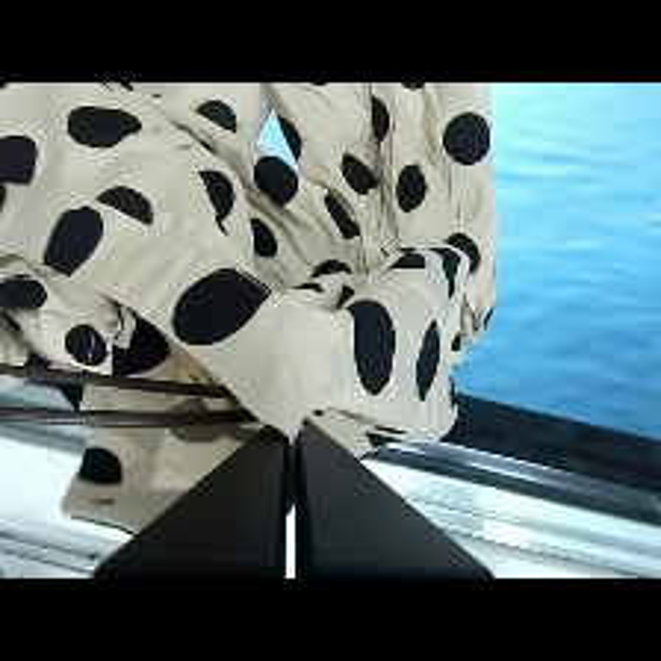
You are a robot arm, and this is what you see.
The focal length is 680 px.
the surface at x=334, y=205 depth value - 37.9 centimetres
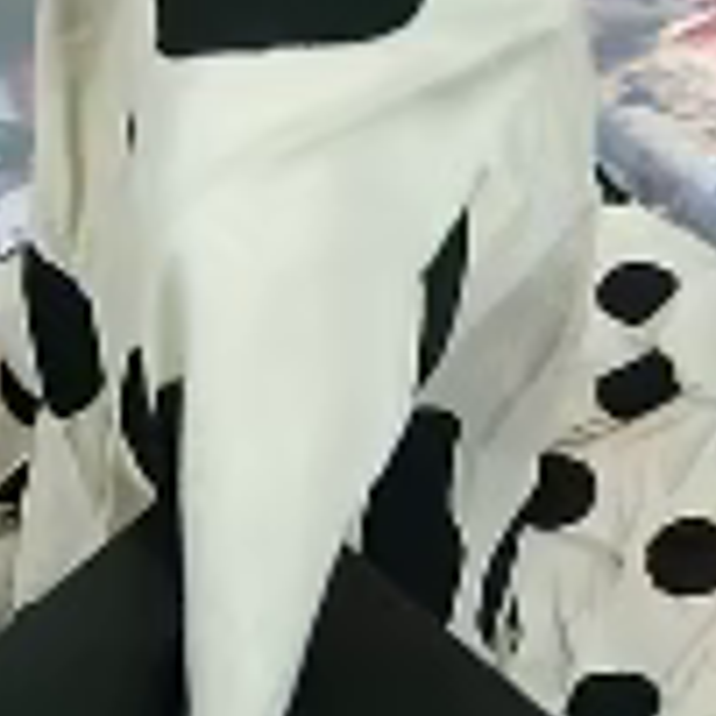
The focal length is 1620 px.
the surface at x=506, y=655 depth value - 46.4 centimetres
